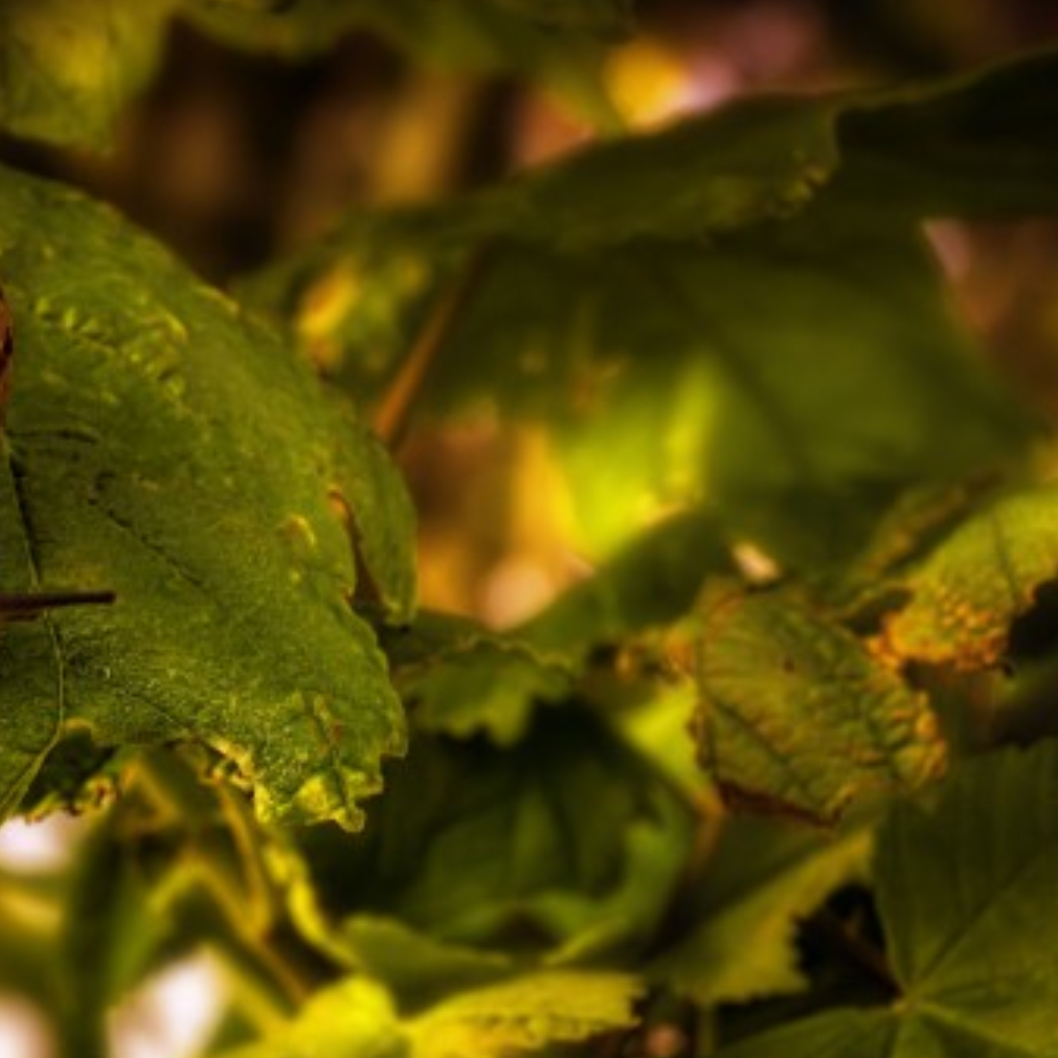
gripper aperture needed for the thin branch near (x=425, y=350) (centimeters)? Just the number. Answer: 0.3
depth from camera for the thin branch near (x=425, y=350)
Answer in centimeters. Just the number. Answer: 38.8
